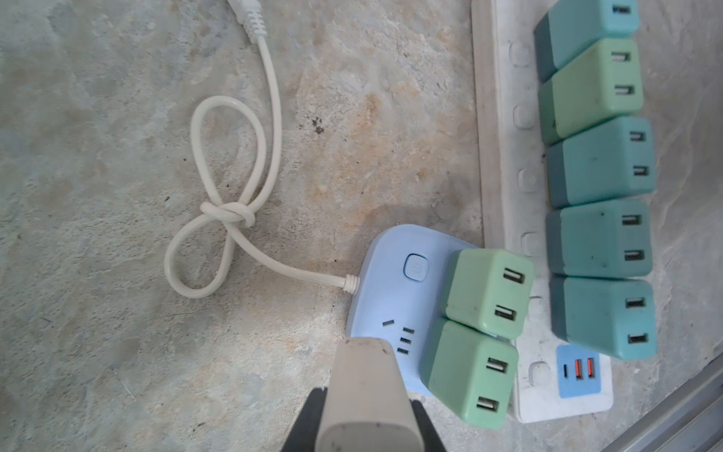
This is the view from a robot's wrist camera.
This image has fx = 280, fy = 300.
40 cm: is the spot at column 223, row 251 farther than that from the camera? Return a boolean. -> False
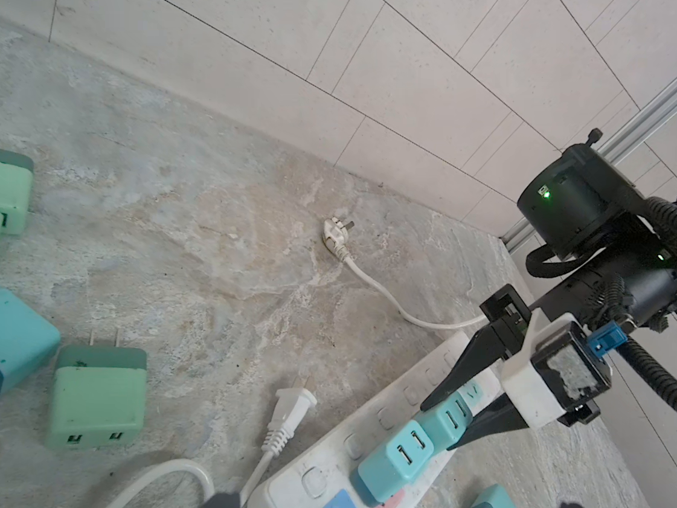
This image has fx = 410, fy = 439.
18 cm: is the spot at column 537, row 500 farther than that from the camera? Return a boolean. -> True
